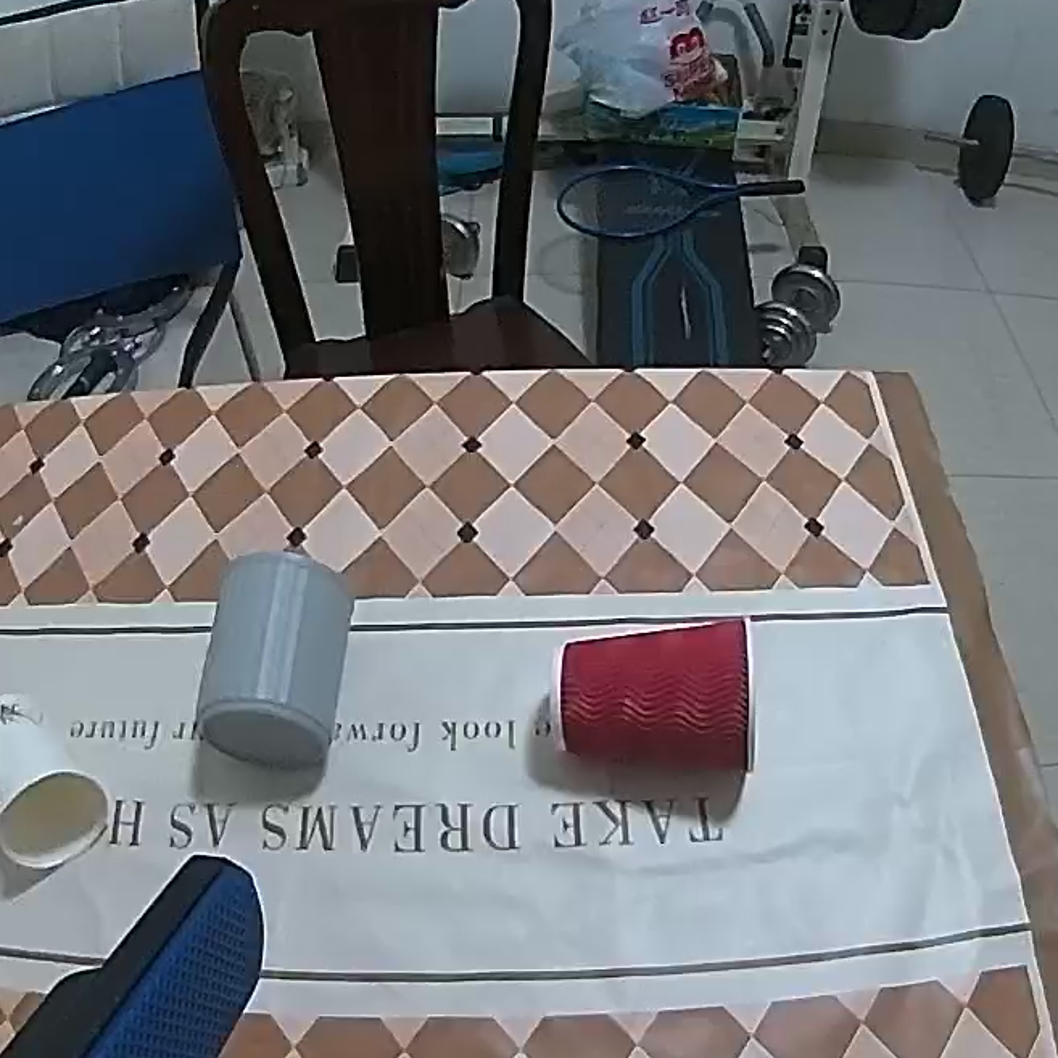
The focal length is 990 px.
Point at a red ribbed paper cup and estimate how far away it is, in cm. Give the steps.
Pixel: (661, 698)
Edges: (554, 697), (749, 697)
Apparent span = 749 - 554 = 195 px
Real span ≈ 10.4 cm
Depth = focal length * real span / apparent span = 990 * 10.4 / 195 = 52.8 cm
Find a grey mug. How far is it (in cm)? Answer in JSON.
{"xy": [269, 657], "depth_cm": 49.8}
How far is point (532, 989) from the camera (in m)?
0.48
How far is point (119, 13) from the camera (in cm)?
106.9
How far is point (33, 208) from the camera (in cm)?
110.7
